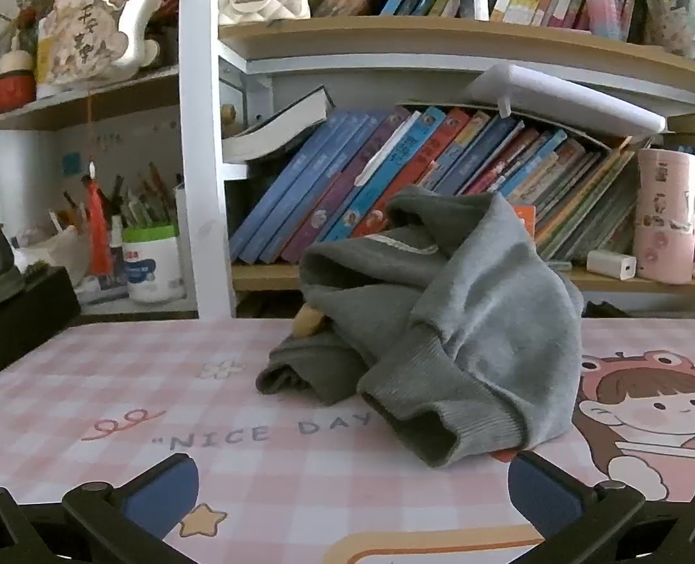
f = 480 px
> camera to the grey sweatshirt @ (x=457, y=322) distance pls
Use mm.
287
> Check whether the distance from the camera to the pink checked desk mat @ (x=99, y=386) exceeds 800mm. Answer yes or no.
No.
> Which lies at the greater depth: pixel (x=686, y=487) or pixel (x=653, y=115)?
pixel (x=653, y=115)
